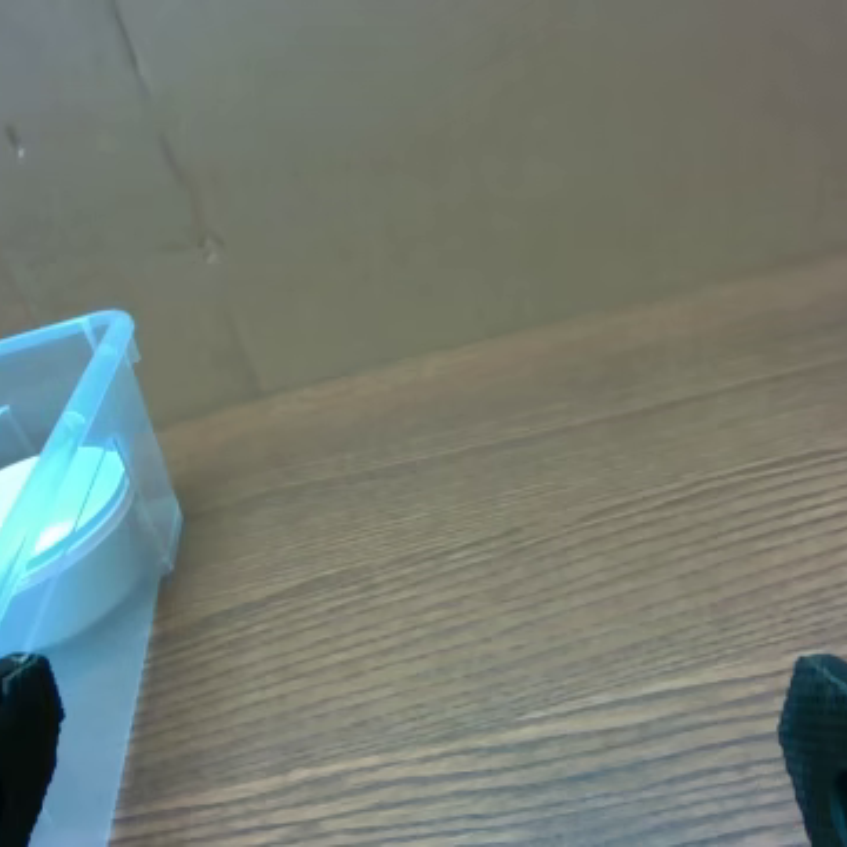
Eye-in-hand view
**What about the container @ (31, 396), within 7.5 inches of the jaw tips? Answer yes or no.**
no

